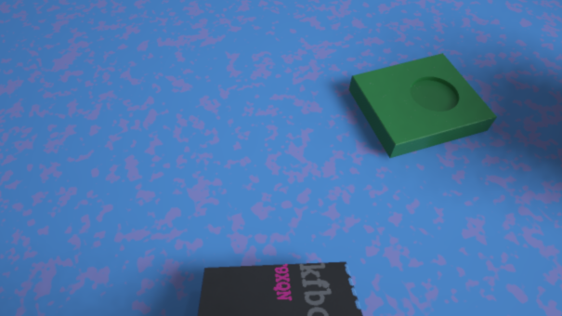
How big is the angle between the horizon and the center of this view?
56°.
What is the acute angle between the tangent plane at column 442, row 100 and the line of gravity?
90°.
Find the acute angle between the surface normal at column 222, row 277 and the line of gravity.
29°.
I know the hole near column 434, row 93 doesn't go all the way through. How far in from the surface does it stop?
0.004 m.
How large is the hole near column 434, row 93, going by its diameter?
0.034 m.
